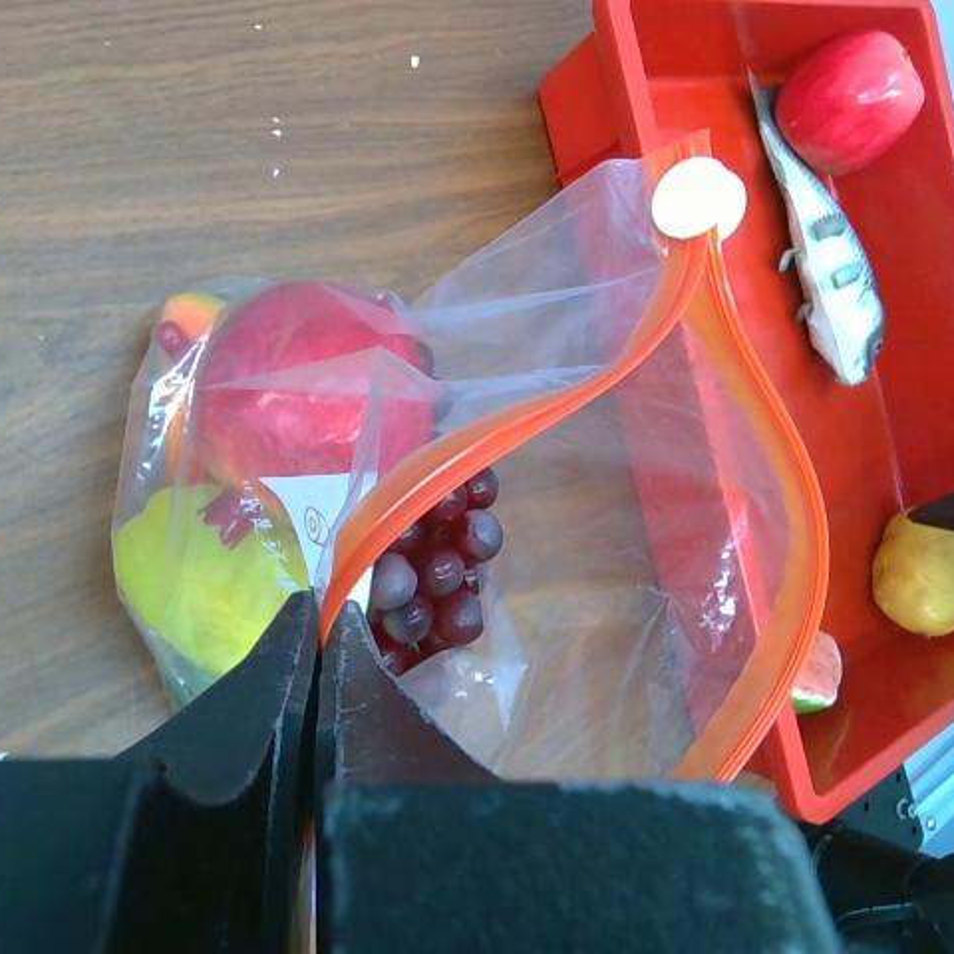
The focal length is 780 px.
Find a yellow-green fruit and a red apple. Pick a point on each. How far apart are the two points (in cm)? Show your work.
Yellow-green fruit: pixel (927, 567), depth ~ 50.1 cm
Red apple: pixel (853, 98), depth ~ 46.7 cm
Difference in the image plane ~ 29.8 cm
Depth difference = 50.1 - 46.7 = 3.4 cm
Total distance = sqrt(difference in the image plane**2 + depth difference**2) = sqrt(29.8**2 + 3.4**2) = 30.0 cm
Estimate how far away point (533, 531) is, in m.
0.415
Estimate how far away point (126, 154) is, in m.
0.334
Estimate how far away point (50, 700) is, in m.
0.306
